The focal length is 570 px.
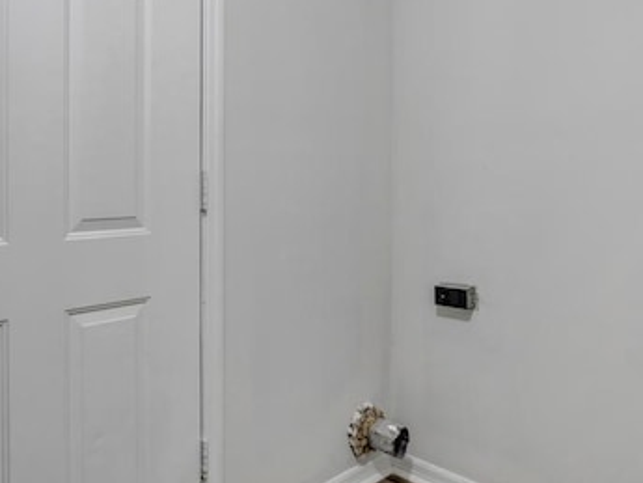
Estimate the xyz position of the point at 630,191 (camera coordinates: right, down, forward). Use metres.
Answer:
(0.90, -0.16, 1.78)

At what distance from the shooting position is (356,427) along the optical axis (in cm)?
221

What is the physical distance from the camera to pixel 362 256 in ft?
7.24

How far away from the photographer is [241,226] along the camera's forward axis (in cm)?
174

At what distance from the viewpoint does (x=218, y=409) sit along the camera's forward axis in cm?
171

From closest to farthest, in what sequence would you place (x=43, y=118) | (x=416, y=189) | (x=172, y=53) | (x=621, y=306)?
(x=43, y=118) < (x=172, y=53) < (x=621, y=306) < (x=416, y=189)

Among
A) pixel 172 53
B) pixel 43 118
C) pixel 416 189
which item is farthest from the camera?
pixel 416 189

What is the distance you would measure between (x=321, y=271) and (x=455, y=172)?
2.01ft

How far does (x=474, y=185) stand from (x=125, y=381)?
52.7 inches

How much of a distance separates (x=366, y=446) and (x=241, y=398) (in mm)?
660

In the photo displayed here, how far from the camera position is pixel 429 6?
2144mm

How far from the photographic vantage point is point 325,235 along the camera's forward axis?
204cm

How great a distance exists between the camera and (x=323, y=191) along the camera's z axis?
6.61 ft

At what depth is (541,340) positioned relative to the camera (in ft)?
6.54

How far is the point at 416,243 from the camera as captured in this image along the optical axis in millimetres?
2263

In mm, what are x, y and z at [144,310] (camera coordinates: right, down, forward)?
(-479, 183, 1522)

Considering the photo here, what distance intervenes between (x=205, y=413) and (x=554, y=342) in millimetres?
1134

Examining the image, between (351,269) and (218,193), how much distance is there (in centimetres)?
69

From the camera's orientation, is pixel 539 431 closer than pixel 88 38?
No

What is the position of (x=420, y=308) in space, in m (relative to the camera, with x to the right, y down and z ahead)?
(0.37, 0.25, 2.27)

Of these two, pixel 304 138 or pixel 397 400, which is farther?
pixel 397 400

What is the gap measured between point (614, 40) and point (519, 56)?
285 millimetres

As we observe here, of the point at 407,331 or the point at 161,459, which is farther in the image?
the point at 407,331
